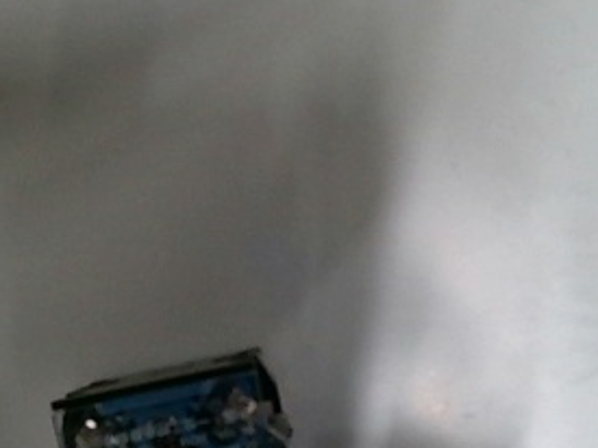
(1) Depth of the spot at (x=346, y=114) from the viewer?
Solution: 156 mm
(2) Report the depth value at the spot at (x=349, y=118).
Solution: 156 mm
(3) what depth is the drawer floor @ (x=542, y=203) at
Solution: 155 mm
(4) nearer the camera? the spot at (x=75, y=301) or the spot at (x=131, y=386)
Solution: The spot at (x=131, y=386)
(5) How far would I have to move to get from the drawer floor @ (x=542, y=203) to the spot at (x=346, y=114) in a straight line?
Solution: 39 mm
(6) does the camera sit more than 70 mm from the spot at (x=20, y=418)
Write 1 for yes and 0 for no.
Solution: 1
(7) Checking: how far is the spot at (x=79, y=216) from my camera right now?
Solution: 155 mm
